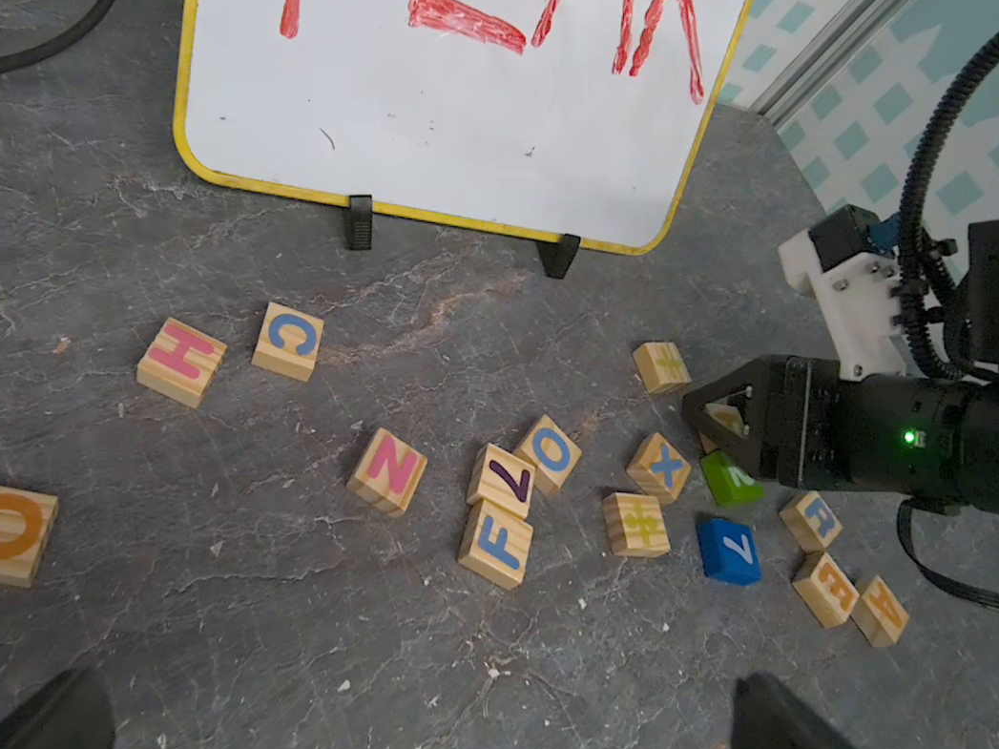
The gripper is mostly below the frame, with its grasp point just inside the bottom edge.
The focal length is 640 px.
**lateral offset of the block located at (881, 609) from the gripper fingers?
[A] 0.295 m to the left
[B] 0.295 m to the right**
B

**How far is it, along the gripper's heading, from the fingertips to the block located at (881, 609)?
[A] 0.347 m
[B] 0.149 m
[C] 0.227 m**
C

